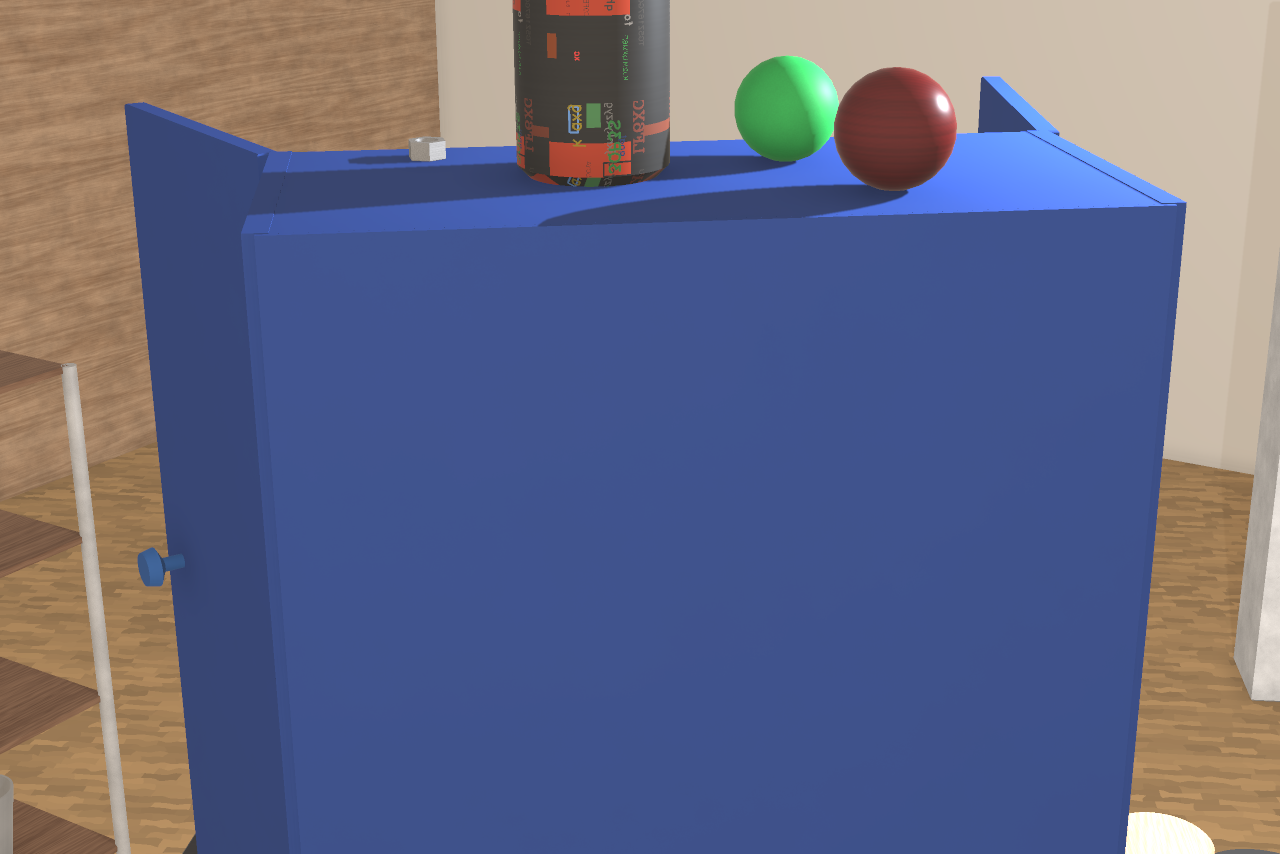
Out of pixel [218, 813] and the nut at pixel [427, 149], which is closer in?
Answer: The nut at pixel [427, 149] is closer.
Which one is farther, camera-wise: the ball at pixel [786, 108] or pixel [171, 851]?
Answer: pixel [171, 851]
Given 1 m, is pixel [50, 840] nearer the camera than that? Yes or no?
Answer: no
